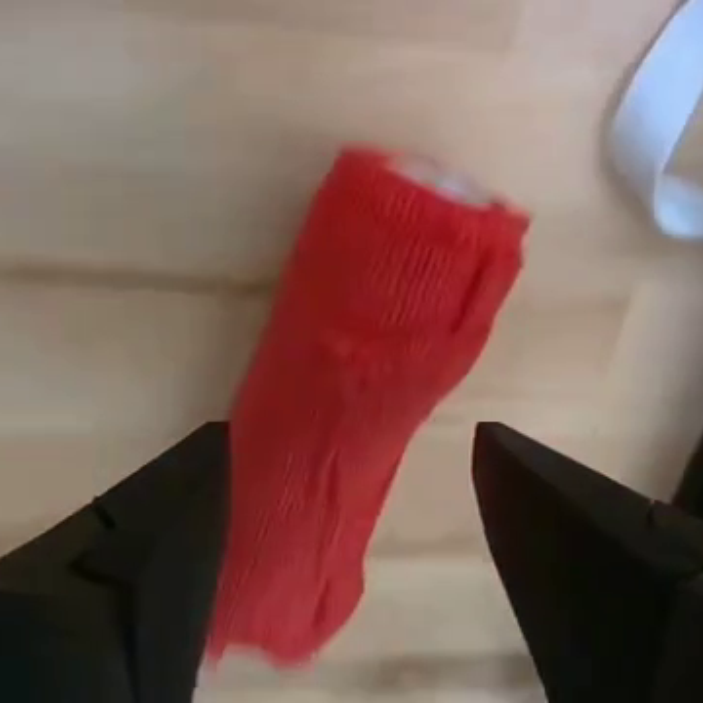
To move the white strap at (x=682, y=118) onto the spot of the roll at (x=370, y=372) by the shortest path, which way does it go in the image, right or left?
Left

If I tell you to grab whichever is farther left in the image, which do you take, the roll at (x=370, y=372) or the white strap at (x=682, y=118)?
The roll

